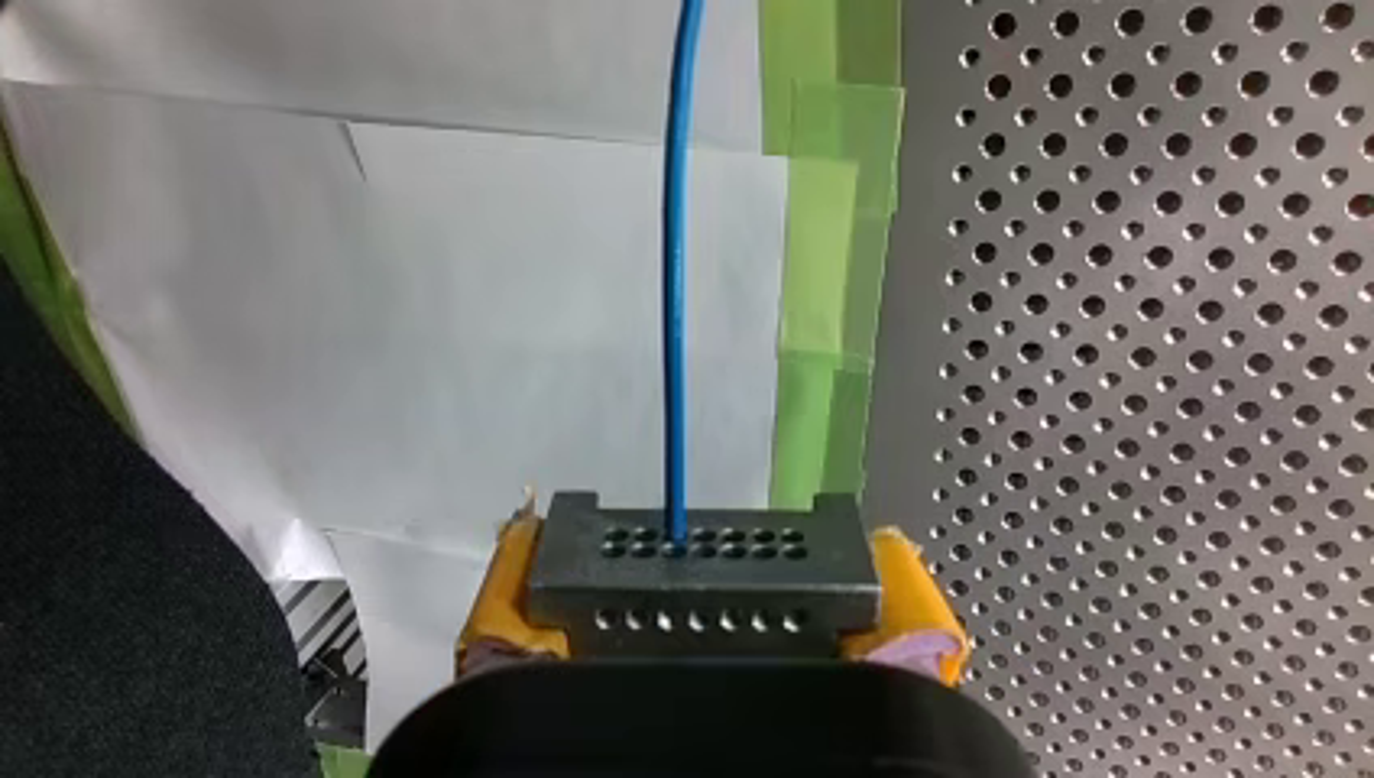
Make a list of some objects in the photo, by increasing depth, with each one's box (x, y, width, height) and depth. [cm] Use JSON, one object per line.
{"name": "green tape", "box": [791, 81, 113, 136], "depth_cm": 35.9}
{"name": "green tape", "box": [781, 159, 78, 198], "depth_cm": 37.7}
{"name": "green tape", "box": [843, 217, 48, 153], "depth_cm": 37.9}
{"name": "perforated metal plate", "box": [868, 0, 506, 778], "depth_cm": 38.3}
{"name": "white paper sheet", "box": [0, 0, 762, 152], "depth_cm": 38.8}
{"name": "green tape", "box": [823, 370, 49, 123], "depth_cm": 41.5}
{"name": "green tape", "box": [771, 353, 65, 156], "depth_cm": 41.8}
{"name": "white paper sheet", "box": [6, 84, 781, 493], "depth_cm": 49.2}
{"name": "green tape", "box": [0, 126, 133, 308], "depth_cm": 50.6}
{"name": "white paper sheet", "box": [331, 532, 155, 220], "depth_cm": 59.5}

